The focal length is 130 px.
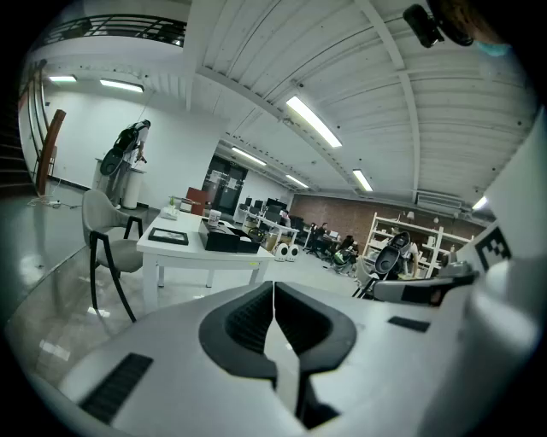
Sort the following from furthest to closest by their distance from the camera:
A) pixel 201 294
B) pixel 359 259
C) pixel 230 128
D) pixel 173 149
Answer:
pixel 230 128, pixel 173 149, pixel 359 259, pixel 201 294

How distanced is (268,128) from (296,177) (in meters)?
2.700

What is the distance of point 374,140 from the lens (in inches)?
74.89

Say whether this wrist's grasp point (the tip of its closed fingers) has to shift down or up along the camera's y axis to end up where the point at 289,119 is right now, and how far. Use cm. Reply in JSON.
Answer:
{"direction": "up", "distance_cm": 173.2}

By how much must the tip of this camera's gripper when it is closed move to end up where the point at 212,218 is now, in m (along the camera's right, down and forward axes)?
(-0.319, -0.052, 0.519)

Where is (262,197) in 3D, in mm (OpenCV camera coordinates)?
(-441, -937, 5635)

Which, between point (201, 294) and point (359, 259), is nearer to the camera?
point (201, 294)

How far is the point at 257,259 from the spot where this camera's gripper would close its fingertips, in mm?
542

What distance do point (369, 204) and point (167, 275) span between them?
604.3 cm

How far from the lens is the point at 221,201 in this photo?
15.930 ft

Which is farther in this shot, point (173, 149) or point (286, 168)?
point (286, 168)

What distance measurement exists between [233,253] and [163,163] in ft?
10.229

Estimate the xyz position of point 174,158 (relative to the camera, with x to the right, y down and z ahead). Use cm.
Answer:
(-221.6, -137.2, 234.9)

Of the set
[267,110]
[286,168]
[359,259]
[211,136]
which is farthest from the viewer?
[286,168]

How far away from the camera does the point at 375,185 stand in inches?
142.11

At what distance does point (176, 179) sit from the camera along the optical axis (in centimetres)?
248.0

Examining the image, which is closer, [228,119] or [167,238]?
[167,238]

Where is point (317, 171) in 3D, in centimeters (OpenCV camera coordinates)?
(164.1, -172.1, 443.8)

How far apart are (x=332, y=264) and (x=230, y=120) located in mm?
5211

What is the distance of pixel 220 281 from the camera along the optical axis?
1500mm

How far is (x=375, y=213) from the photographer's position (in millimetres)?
3514

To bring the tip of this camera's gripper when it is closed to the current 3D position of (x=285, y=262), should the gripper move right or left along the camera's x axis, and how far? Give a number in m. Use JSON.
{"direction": "right", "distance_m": 0.304}

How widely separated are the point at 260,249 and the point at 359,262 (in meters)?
1.603

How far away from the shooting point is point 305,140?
256.8 cm

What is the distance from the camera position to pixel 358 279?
148.2 cm

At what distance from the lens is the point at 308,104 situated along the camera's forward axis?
1740mm

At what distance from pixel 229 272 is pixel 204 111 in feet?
12.071
